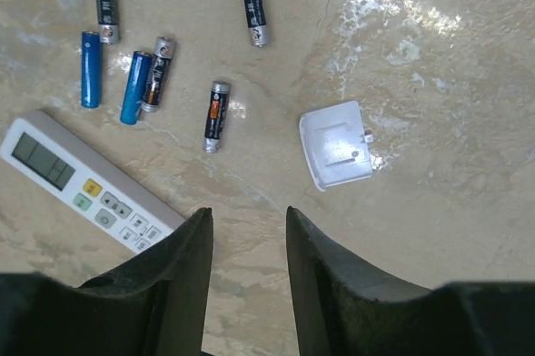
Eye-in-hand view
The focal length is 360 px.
Taken left-right from the claw, the batteries at (160, 73) is located 4.9 centimeters to the left.
The side offset from the fingertips to the slim white remote at (91, 183) works out to 9.8 centimeters to the left.
In the pointing direction, the distance still to close between the jaws and the slim white remote at (91, 183) is 5.4 centimeters.
In the pointing direction, the distance still to close between the jaws and the batteries at (160, 73) is 8.7 centimeters.
